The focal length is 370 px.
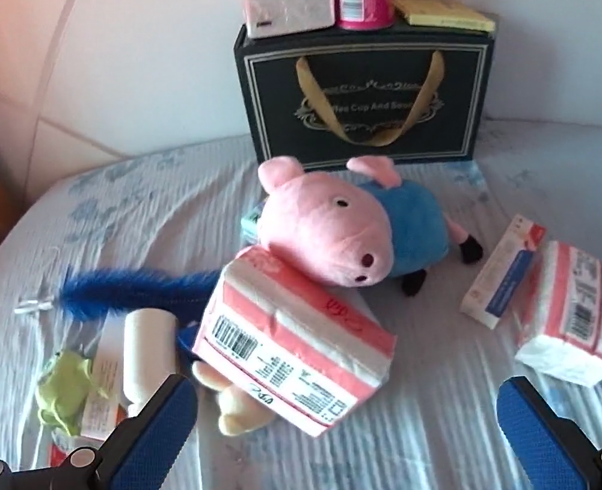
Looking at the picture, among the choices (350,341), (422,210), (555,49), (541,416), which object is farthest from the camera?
(555,49)

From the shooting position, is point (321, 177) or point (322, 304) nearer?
point (322, 304)

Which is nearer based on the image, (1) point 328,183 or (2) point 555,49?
(1) point 328,183

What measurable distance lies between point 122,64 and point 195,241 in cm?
30.0

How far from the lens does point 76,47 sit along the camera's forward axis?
16.62 inches

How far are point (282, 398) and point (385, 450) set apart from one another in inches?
3.82

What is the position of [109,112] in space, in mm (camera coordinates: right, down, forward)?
(-313, -214, 515)

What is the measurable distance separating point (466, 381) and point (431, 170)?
27.6 cm

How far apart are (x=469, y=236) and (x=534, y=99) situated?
13.67 inches

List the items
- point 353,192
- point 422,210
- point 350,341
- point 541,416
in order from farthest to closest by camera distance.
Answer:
point 422,210 → point 353,192 → point 350,341 → point 541,416

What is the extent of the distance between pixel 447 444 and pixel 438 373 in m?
0.06

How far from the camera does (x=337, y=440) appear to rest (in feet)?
0.86

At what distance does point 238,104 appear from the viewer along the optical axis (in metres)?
0.52

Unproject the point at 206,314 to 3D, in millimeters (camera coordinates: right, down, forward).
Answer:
(-63, 44, 236)

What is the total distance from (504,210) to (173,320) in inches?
14.86

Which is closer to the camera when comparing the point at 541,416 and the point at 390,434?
the point at 541,416

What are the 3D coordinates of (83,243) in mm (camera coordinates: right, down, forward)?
(-304, -7, 454)

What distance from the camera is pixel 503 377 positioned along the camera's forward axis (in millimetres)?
271

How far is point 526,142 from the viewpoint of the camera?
1.564 feet

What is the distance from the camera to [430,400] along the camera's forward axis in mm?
271

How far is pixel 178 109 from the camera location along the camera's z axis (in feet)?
1.72

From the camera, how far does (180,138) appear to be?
1.849 ft

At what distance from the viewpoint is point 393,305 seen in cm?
33.3
